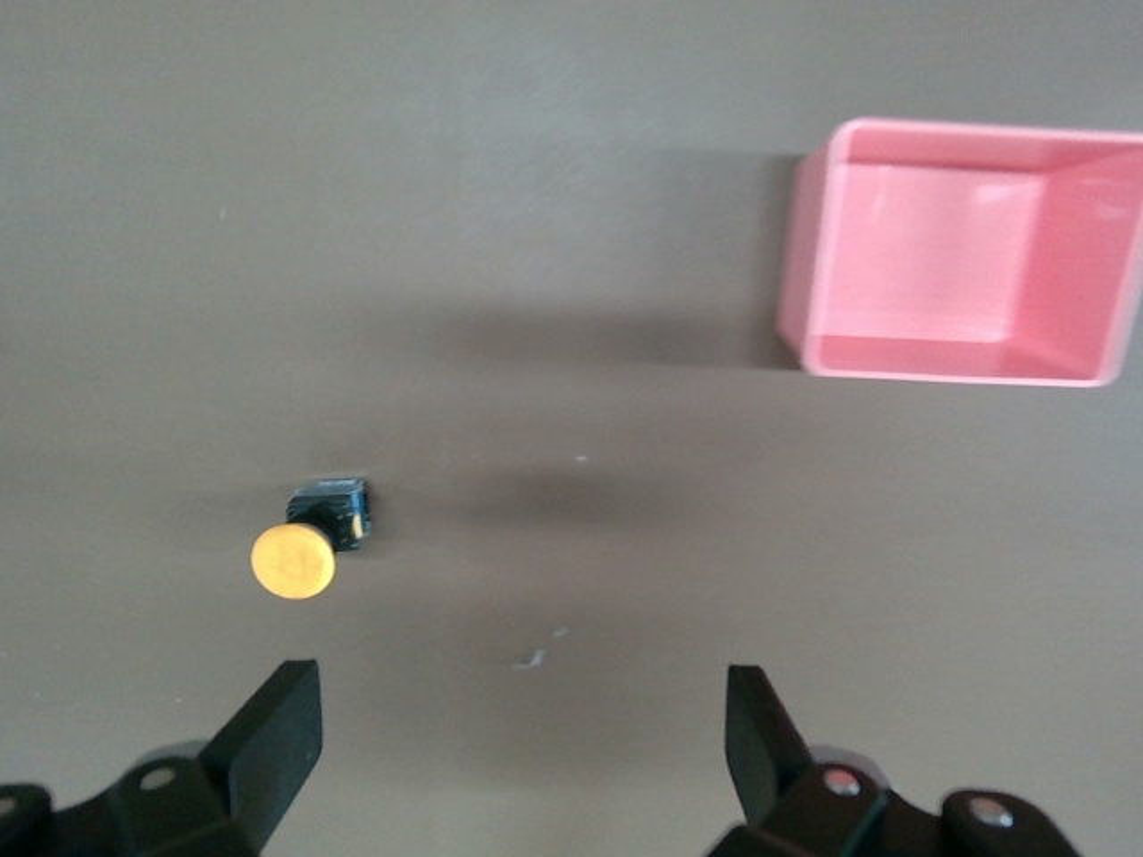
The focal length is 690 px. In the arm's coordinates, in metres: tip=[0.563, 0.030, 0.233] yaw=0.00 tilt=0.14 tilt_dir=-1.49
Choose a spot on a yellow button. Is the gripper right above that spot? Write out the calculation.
Yellow button: at (295, 559)
Spot straight below the gripper: (547, 432)
Error right in the picture: about -0.118 m
Error up in the picture: about -0.039 m
Picture right, in the arm's axes = (cos(yaw), sin(yaw)) = (cos(0.00), sin(0.00)) = (1.000, 0.000)
Picture up, in the arm's axes = (-sin(yaw), cos(yaw)) = (0.000, 1.000)
Move = error right * picture right + error up * picture up = -0.118 * (1.000, 0.000) + (-0.039) * (0.000, 1.000) = (-0.118, -0.039) m
New position = tip + move = (0.563, 0.030) + (-0.118, -0.039) = (0.445, -0.009) m
Distance to move = sqrt((-0.118)^2 + (-0.039)^2) = 0.124 m
Lined up (within 0.02 m)? 0.124 >= 0.02, so no
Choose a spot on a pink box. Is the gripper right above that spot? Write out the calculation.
Pink box: at (965, 250)
Spot straight below the gripper: (547, 432)
Error right in the picture: about 0.226 m
Error up in the picture: about 0.097 m
Picture right, in the arm's axes = (cos(yaw), sin(yaw)) = (cos(0.00), sin(0.00)) = (1.000, 0.000)
Picture up, in the arm's axes = (-sin(yaw), cos(yaw)) = (0.000, 1.000)
Move = error right * picture right + error up * picture up = 0.226 * (1.000, 0.000) + 0.097 * (0.000, 1.000) = (0.226, 0.097) m
New position = tip + move = (0.563, 0.030) + (0.226, 0.097) = (0.789, 0.127) m
Distance to move = sqrt(0.226^2 + 0.097^2) = 0.246 m
Lined up (within 0.02 m)? 0.246 >= 0.02, so no
